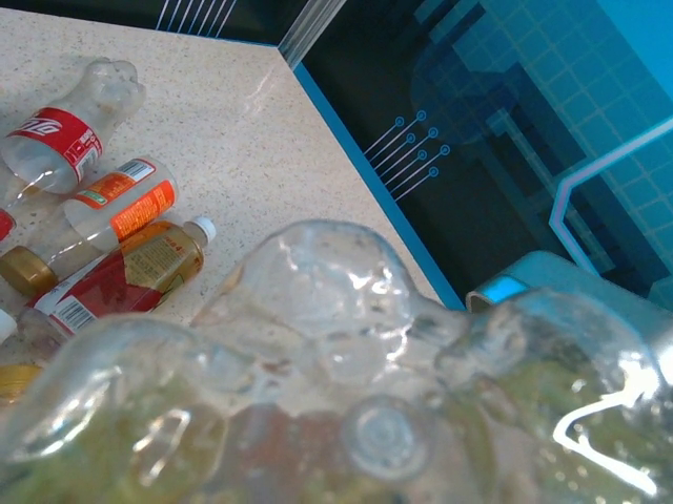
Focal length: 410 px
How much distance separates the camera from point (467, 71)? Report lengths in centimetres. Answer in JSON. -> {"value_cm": 64.3}
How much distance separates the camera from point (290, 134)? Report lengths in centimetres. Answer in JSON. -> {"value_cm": 66.3}
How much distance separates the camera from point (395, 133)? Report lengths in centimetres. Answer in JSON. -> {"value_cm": 74.3}
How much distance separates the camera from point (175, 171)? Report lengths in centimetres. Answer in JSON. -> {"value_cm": 48.3}
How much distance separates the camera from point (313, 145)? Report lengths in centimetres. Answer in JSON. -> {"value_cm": 68.9}
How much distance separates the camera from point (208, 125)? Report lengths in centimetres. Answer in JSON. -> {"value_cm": 55.6}
